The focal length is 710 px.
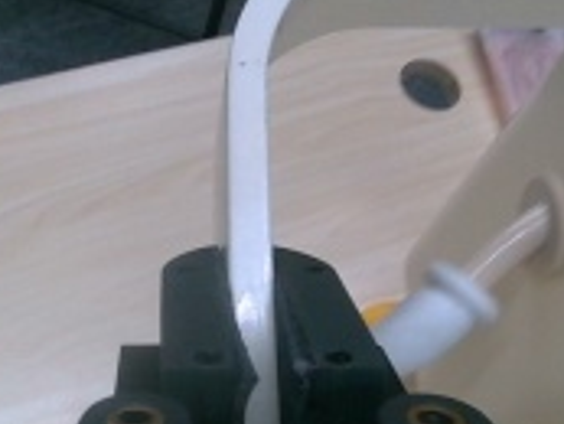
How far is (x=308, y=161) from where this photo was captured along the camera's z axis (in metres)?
0.514

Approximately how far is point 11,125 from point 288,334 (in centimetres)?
43.3

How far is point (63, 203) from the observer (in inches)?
17.65

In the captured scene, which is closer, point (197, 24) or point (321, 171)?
point (321, 171)

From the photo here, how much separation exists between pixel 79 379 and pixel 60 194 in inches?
4.97

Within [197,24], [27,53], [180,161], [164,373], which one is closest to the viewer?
[164,373]

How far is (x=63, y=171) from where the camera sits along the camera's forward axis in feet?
1.508

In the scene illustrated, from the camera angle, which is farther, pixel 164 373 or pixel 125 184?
pixel 125 184

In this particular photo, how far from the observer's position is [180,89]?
0.517 m

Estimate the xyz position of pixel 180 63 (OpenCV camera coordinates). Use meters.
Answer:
(-0.076, -0.110, 0.528)

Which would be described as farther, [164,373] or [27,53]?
[27,53]

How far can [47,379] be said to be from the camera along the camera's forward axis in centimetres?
39.1

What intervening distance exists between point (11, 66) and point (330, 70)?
900 millimetres

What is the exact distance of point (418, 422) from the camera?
0.073 meters

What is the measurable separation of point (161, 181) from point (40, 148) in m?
0.085

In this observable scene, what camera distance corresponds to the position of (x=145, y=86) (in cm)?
51.0

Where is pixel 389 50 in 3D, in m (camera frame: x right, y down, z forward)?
(0.082, -0.126, 0.586)

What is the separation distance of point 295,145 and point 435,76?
139 mm

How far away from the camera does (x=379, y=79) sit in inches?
22.37

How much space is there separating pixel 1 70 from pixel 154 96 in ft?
2.889

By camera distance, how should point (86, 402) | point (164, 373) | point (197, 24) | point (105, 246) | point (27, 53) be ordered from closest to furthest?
1. point (164, 373)
2. point (86, 402)
3. point (105, 246)
4. point (27, 53)
5. point (197, 24)

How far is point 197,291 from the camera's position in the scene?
3.63 inches

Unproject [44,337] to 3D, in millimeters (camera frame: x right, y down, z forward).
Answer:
(-142, 75, 403)
